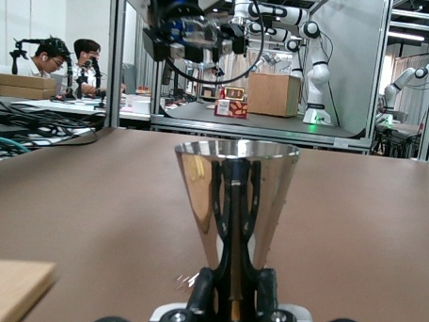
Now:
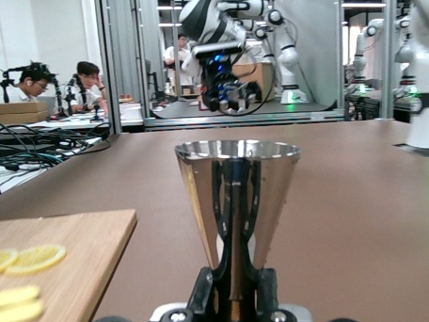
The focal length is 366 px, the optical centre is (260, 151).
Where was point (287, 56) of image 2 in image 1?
[317, 73]
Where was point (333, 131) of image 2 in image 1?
[358, 164]
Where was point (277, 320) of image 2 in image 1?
on the gripper
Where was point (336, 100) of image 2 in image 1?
[365, 128]
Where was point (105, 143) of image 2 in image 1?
[92, 137]
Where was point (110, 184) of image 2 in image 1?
[60, 198]
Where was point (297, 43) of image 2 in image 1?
[330, 61]
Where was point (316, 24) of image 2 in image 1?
[354, 44]
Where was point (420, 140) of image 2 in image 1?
out of view
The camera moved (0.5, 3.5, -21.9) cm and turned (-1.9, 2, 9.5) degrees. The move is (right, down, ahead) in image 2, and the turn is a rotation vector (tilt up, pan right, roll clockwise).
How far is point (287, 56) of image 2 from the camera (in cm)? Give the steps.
Same point in image 1: (317, 73)
Lens distortion: small
Corrected for the turn = (317, 73) rotated by (1.9, -2, -9.5) degrees = (290, 53)
Parallax in x = 290 - 287 = 3 px, too small to triangulate
Depth ≈ 278.2 cm
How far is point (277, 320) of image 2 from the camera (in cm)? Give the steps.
Same point in image 1: it moves with the camera, so can't triangulate
Depth ≈ 11.6 cm
